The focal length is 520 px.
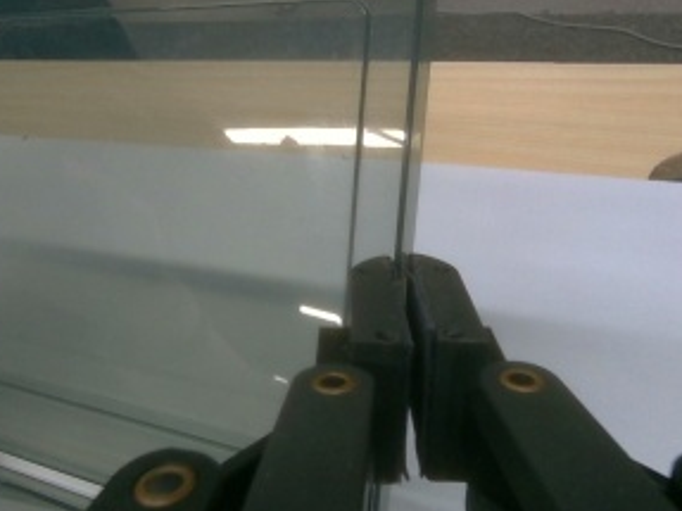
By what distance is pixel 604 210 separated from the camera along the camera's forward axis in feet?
0.62

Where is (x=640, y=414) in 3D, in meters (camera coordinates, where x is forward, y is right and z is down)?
(0.147, 0.088, 0.047)

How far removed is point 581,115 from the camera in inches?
9.72

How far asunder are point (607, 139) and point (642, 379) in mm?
127

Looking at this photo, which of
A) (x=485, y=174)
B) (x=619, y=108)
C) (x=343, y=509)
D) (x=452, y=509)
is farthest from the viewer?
(x=619, y=108)

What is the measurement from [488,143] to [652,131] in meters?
0.07

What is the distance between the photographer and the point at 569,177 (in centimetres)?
20.2

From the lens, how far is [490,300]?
0.18 metres

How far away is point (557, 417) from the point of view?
0.208 ft

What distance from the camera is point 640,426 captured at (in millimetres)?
146

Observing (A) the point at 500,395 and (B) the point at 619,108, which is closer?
(A) the point at 500,395

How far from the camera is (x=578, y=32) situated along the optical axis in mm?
1269

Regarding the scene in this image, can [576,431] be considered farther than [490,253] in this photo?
No

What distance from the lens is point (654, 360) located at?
155 millimetres

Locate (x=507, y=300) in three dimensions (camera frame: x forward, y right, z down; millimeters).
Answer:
(177, 57, 16)

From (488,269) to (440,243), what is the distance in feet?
0.07

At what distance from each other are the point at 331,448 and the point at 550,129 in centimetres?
22.8

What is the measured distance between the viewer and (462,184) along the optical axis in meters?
0.21

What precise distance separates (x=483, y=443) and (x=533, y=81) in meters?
0.24

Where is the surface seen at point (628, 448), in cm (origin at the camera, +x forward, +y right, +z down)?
(14.3, 8.2, 5.5)

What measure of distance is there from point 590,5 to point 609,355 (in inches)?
57.01

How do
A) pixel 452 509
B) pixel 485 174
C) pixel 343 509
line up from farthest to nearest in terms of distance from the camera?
pixel 485 174, pixel 452 509, pixel 343 509

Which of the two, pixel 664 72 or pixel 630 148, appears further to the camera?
pixel 664 72
